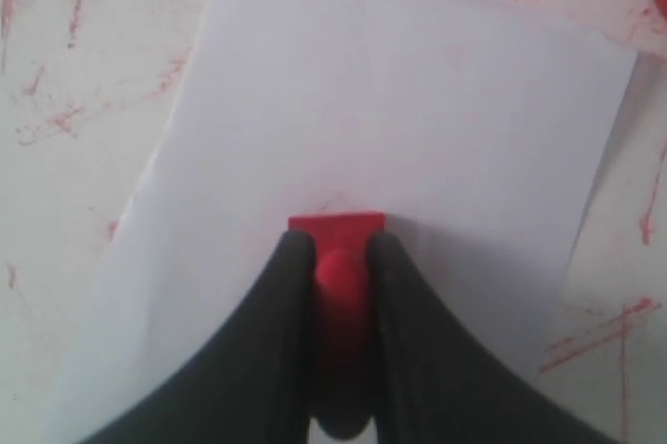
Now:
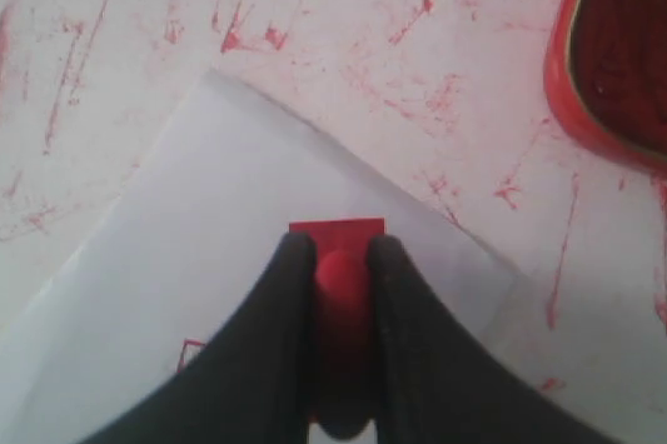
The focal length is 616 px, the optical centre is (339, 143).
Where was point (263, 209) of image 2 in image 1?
[320, 111]
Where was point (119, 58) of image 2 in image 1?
out of view
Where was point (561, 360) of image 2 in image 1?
[659, 278]
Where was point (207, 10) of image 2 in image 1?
out of view
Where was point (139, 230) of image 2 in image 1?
[181, 133]
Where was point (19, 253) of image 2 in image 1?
[45, 157]
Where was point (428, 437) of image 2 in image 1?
on the gripper
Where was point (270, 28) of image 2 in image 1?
out of view
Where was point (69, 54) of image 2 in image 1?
out of view
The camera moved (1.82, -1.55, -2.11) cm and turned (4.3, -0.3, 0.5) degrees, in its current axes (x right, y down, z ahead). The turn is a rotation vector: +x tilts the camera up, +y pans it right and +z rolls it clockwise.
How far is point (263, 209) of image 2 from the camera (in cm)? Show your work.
Match in image 1: (320, 111)
Lens distortion: small
With the camera's turn undone = (320, 111) rotated by (-4.3, 0.3, -0.5) degrees = (323, 157)
Disparity in x = 323 - 263 = 60 px
Pixels from centre = 323 - 339 = -16 px
Depth = (focal length × move right - pixels from centre × move ahead) / disparity = (616 × 1.82 - (-16) × (-2.11)) / 60 = (1121.12 - 33.76) / 60 = 1087.36 / 60 = 18.1 cm
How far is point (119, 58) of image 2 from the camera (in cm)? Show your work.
Match in image 1: out of view, so can't triangulate
Depth by eye ≈ 18.9 cm
